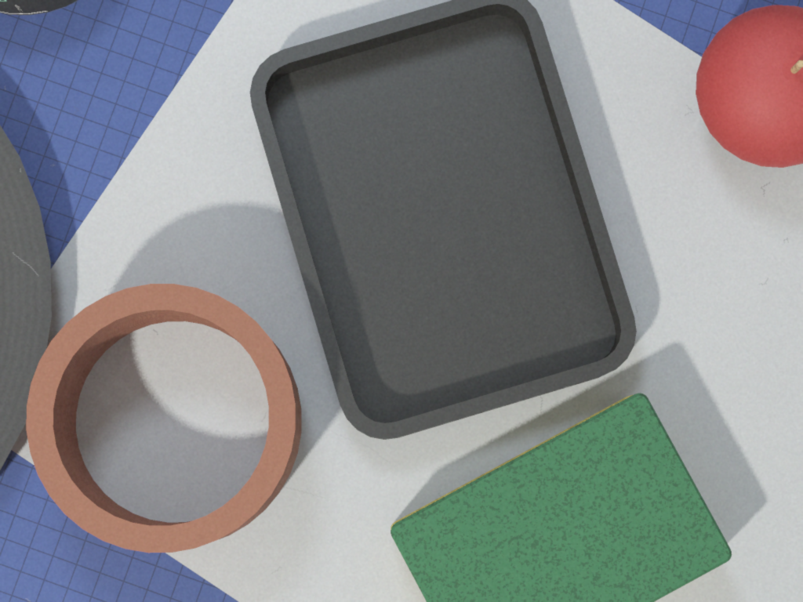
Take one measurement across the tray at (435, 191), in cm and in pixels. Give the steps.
True size ≈ 15.2 cm
Endpoints: (384, 19), (501, 407)
Size in pixels = √((501 - 384)² + (407 - 19)²) = 405 px
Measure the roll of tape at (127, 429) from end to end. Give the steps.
True size ≈ 9.6 cm
Endpoints: (34, 464), (291, 370)
Size in pixels = √((291 - 34)² + (464 - 370)²) = 274 px
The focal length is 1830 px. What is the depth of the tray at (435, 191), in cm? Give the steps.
Distance = focal length · true size / size in pixels = 1830 · 15.2 / 405 = 68.7 cm
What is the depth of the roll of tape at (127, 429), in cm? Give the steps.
Distance = focal length · true size / size in pixels = 1830 · 9.6 / 274 = 64.1 cm
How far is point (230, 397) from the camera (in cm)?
69.1
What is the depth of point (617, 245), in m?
0.698
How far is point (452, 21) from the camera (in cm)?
69.6
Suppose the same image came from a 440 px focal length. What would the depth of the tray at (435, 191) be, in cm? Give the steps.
Distance = focal length · true size / size in pixels = 440 · 15.2 / 405 = 16.5 cm
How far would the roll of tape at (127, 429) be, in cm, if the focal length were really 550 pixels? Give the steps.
Distance = focal length · true size / size in pixels = 550 · 9.6 / 274 = 19.3 cm
